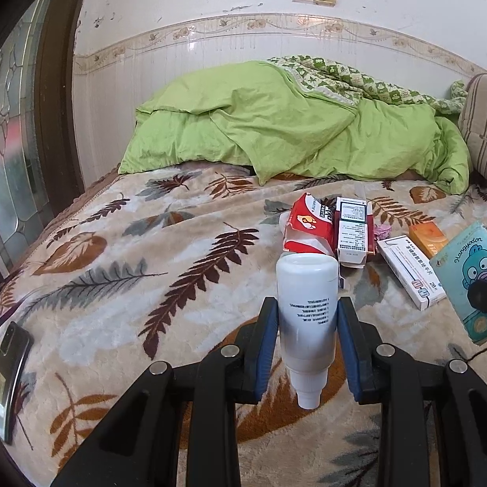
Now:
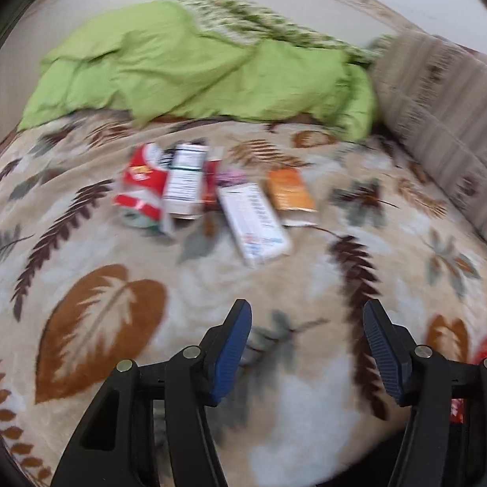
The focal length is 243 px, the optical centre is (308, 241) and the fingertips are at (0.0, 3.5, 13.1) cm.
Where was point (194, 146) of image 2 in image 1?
[353, 200]
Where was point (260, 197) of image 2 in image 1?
[415, 248]
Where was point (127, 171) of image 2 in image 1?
[294, 220]
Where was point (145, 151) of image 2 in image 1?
[306, 202]
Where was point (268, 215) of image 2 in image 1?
[427, 263]
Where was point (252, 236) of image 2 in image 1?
[421, 282]
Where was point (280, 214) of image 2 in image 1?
[433, 262]
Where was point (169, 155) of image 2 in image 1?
[327, 207]
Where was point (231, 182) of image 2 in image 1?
[380, 236]
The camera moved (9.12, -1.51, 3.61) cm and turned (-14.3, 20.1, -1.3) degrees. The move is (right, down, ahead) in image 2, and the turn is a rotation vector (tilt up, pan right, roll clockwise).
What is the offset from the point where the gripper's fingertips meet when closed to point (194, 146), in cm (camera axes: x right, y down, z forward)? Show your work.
Same point in image 1: (353, 200)
Lens distortion: too large to triangulate
Depth ~ 25.0 cm
Right of the camera ~ -13.5 cm
Down from the camera ~ -11.2 cm
From the fingertips = (right, down, depth) - fingertips = (-13.5, -11.2, 25.0) - (0.0, 3.5, 13.1) = (-13.5, -14.7, 11.9) cm
Between the fingers? no
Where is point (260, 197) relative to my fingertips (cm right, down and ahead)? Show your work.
Same point in image 1: (415, 248)
Lens distortion: too large to triangulate
Depth ~ 29.5 cm
Right of the camera ~ -5.9 cm
Down from the camera ~ -5.5 cm
From the fingertips = (right, down, depth) - fingertips = (-5.9, -5.5, 29.5) - (0.0, 3.5, 13.1) = (-5.9, -9.0, 16.4) cm
Between the fingers? no
